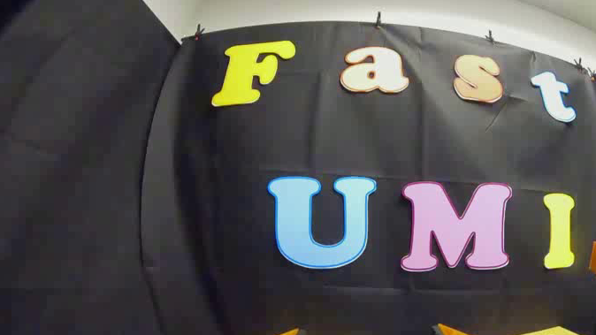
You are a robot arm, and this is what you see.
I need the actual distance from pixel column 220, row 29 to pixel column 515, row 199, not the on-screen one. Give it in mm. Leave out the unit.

1469

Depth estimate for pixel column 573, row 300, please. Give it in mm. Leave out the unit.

563

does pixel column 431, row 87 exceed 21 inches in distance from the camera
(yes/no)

Yes

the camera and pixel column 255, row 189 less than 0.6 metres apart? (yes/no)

No

